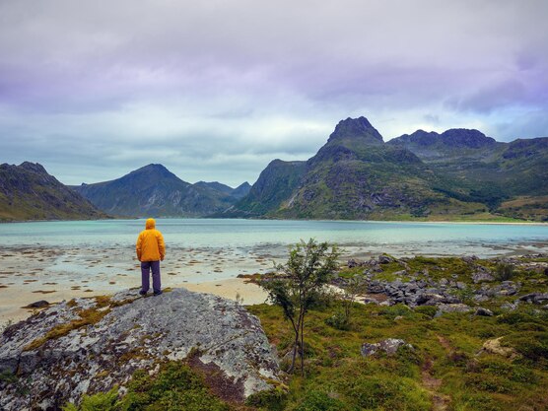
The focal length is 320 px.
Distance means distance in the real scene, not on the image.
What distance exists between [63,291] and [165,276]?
12.5m

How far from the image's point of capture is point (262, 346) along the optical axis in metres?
13.3

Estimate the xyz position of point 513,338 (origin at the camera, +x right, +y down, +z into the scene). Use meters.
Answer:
(12.05, 6.72, 16.05)

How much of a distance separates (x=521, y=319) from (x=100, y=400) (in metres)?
25.1

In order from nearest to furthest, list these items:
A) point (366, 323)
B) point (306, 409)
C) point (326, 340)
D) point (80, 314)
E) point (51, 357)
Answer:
point (306, 409) → point (51, 357) → point (80, 314) → point (326, 340) → point (366, 323)

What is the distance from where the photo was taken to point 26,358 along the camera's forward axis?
12.1 meters

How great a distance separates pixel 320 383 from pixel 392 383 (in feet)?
9.25

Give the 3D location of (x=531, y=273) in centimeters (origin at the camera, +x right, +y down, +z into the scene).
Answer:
(3318, 883, 4119)

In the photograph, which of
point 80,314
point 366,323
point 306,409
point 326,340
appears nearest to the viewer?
point 306,409

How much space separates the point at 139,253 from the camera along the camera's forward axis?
15964mm

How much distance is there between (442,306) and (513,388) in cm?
1756

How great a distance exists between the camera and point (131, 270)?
49961 millimetres

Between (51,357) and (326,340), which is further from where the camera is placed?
(326,340)

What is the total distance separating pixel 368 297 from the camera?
34.9 meters

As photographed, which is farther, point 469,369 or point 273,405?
point 469,369

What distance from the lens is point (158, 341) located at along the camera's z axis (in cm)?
1288

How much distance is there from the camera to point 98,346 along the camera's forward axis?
12.6 m

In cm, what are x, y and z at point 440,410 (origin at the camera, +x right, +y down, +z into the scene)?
(590, 731, 1130)

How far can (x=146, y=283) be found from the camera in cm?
1640

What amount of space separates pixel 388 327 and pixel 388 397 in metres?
12.1

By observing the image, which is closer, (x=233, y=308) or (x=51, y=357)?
(x=51, y=357)

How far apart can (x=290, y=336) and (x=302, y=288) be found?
564 centimetres

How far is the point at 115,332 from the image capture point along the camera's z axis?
13235 millimetres
